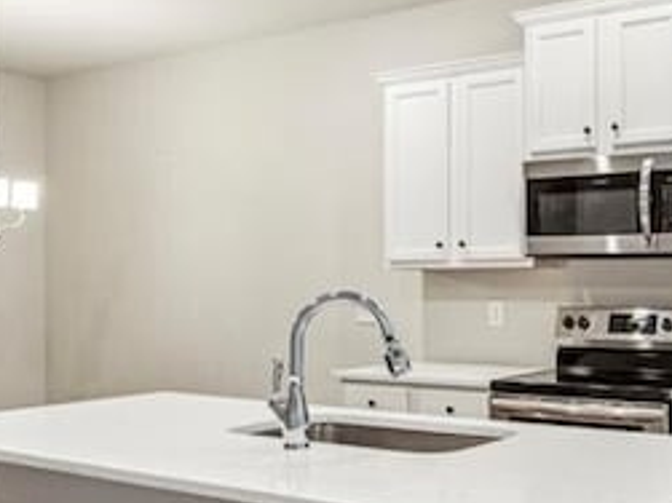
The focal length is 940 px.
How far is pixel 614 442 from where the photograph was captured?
85.5 inches

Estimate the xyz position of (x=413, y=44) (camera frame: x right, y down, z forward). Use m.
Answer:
(0.40, -1.04, 4.81)

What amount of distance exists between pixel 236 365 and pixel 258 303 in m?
0.38

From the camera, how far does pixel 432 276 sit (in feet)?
15.3

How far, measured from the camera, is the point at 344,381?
4286 mm

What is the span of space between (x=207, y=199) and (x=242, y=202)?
0.30m

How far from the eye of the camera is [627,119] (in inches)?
139

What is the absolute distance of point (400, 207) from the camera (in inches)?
174

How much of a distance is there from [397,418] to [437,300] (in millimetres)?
2058

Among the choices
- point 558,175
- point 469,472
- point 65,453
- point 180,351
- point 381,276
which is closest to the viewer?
point 469,472

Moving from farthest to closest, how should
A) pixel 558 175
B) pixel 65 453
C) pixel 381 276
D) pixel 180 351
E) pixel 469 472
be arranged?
pixel 180 351 → pixel 381 276 → pixel 558 175 → pixel 65 453 → pixel 469 472

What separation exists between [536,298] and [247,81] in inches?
89.7

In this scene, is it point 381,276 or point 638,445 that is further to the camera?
point 381,276

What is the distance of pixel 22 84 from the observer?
683 cm

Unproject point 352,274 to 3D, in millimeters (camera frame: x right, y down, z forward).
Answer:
(99, 122, 5022)

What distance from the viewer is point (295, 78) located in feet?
17.6

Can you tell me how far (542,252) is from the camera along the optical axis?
12.4 feet

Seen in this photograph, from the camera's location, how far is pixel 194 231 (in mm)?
5885

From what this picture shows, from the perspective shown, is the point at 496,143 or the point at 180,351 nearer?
the point at 496,143

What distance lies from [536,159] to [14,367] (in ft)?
13.8

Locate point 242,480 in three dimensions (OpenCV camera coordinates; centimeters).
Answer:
(-18, 47, 199)

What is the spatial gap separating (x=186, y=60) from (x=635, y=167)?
329 centimetres

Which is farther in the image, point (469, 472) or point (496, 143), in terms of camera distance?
point (496, 143)
